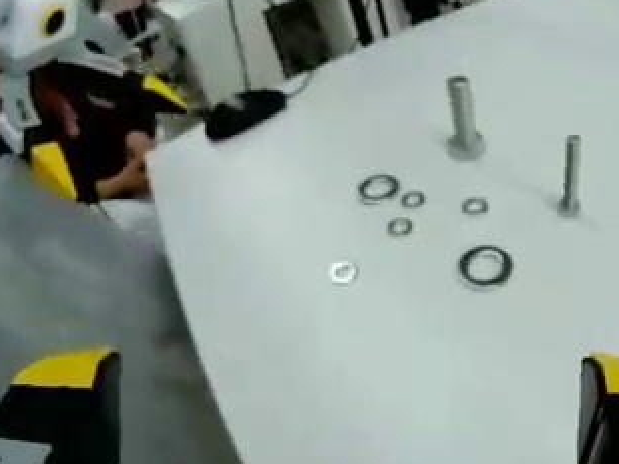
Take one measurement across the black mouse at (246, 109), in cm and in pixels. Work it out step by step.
Physical size ≈ 10.6 cm
Edge pixels: (204, 131), (282, 92)
Size in pixels = sqrt((282 - 204)^2 + (131 - 92)^2) = 87 px
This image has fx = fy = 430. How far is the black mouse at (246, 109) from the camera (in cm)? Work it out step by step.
Depth = focal length * physical size / size in pixels = 430 * 10.6 / 87 = 52.4 cm
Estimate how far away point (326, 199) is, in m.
0.349
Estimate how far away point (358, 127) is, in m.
0.435
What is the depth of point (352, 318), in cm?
24.5
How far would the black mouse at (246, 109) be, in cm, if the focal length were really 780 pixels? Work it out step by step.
Depth = focal length * physical size / size in pixels = 780 * 10.6 / 87 = 95.0 cm
